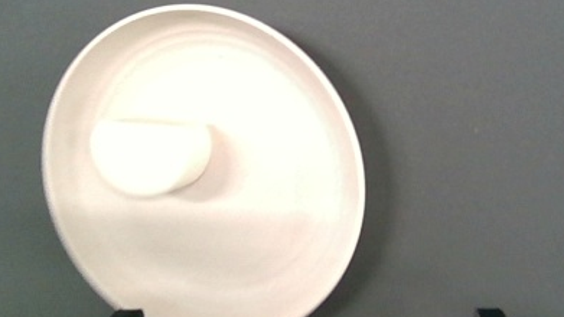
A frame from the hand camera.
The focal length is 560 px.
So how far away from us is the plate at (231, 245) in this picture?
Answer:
About 33.5 cm
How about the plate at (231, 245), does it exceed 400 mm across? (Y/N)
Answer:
N
